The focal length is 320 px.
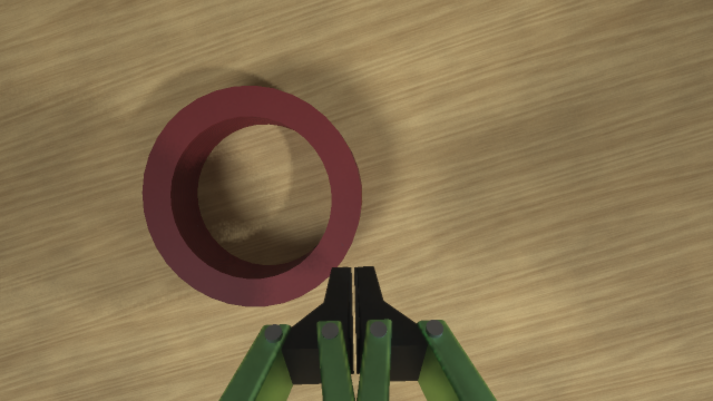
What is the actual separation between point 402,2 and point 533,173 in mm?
110

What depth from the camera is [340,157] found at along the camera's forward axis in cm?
14.7

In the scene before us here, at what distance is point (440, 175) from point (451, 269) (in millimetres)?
50

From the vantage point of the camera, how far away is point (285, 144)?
172mm

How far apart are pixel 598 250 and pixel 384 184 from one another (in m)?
0.117

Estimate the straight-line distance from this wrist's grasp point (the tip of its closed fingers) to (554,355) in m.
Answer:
0.135

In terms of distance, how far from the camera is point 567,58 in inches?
6.41

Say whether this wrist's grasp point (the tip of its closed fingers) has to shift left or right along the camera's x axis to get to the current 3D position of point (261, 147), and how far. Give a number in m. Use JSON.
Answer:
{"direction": "left", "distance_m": 0.050}

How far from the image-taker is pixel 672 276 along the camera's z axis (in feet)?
0.554

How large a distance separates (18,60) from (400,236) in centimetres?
22.7

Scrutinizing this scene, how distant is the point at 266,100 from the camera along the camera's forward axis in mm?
147

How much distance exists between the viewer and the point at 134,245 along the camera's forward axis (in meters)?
0.180

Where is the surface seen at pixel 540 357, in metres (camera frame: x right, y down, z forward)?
(0.099, 0.084, 0.175)

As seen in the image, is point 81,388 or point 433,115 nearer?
point 433,115

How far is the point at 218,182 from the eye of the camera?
0.575 ft

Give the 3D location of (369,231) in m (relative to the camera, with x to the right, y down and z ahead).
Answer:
(0.007, 0.016, 0.174)

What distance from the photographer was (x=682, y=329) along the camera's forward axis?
0.171 metres

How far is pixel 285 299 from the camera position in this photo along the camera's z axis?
154 mm

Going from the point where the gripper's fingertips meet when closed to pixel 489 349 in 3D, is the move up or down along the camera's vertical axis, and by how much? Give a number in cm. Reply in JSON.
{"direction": "down", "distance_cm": 5.0}

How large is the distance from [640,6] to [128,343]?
0.323 meters

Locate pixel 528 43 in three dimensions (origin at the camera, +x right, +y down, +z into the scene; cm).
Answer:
(8.7, -7.9, 16.3)

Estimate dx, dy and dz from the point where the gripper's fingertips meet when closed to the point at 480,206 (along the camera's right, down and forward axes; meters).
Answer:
(0.066, -0.027, 0.057)

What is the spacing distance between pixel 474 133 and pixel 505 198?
0.038 m
